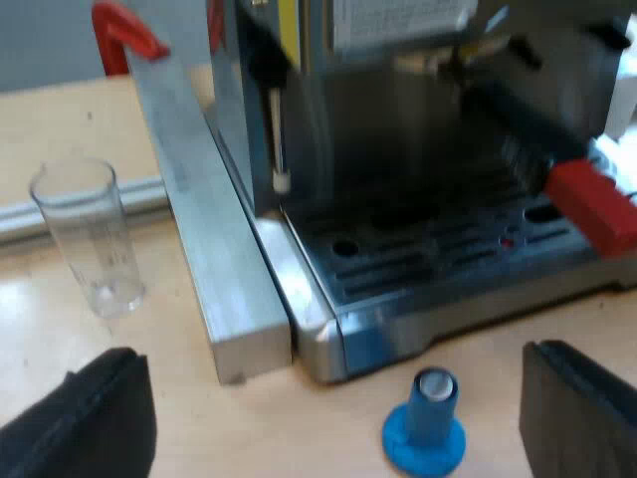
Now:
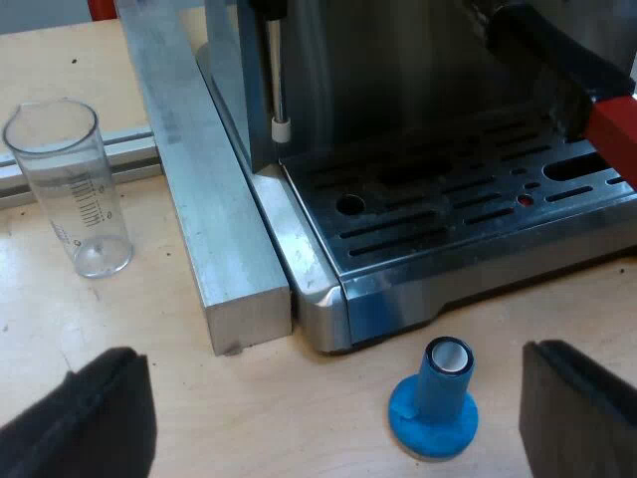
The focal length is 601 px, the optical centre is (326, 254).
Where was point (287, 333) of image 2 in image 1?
[287, 364]
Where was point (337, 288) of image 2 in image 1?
[333, 322]
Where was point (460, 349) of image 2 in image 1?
[446, 378]
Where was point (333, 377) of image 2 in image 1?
[331, 407]
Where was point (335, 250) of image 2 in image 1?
[332, 288]
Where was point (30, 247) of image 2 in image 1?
[49, 288]
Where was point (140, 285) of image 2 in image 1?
[151, 322]
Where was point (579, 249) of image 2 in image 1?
[557, 286]
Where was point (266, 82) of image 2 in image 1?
[268, 137]
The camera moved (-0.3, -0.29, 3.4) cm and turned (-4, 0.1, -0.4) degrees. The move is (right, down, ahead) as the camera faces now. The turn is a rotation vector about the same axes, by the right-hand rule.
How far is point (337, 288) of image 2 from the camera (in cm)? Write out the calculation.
Same point in image 1: (333, 322)
Lens distortion: small
Without the rotation = (333, 322) rotated by (4, -0.1, 0.4) degrees = (332, 280)
Disparity in y = 280 - 288 = -8 px, too small to triangulate
Depth ≈ 34.8 cm
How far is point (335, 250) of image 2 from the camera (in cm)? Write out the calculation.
Same point in image 1: (332, 288)
Lens distortion: small
Without the rotation = (332, 288) rotated by (4, -0.1, 0.4) degrees = (331, 246)
Disparity in x = 331 - 335 = -4 px, too small to triangulate
Depth ≈ 36.6 cm
